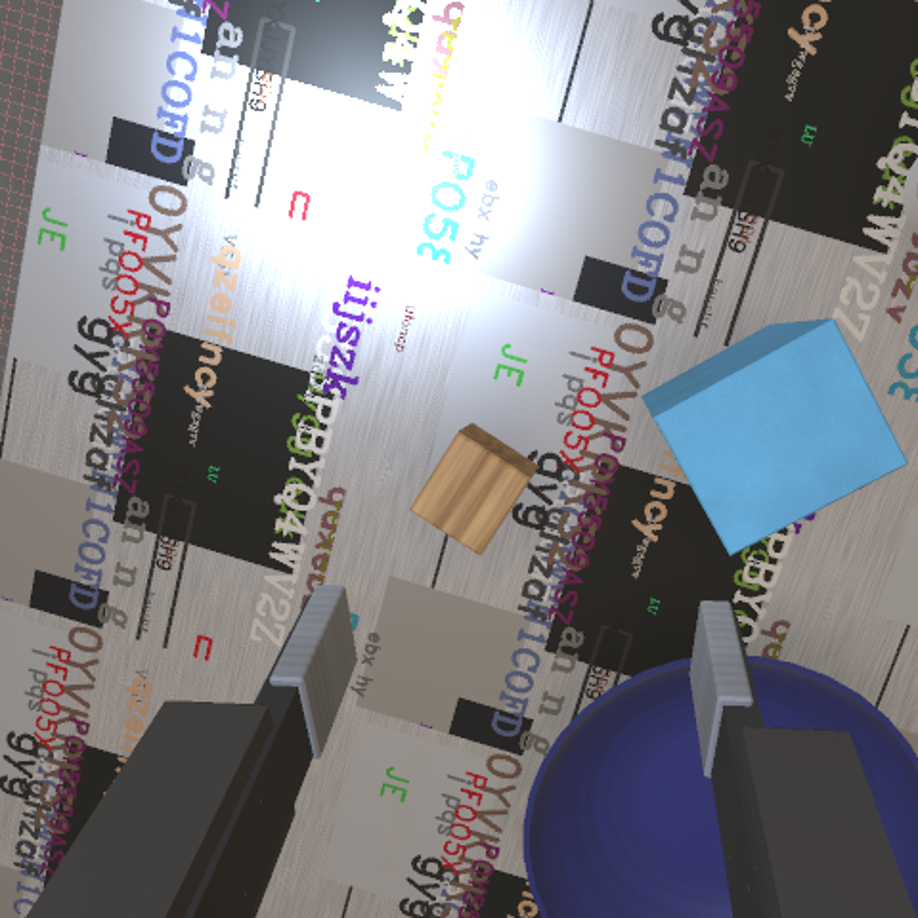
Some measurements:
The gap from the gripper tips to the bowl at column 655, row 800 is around 263mm.
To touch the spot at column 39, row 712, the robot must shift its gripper 268mm to the left, 203mm down and 146mm forward.
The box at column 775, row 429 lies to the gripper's right.
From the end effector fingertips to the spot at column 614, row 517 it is 205mm.
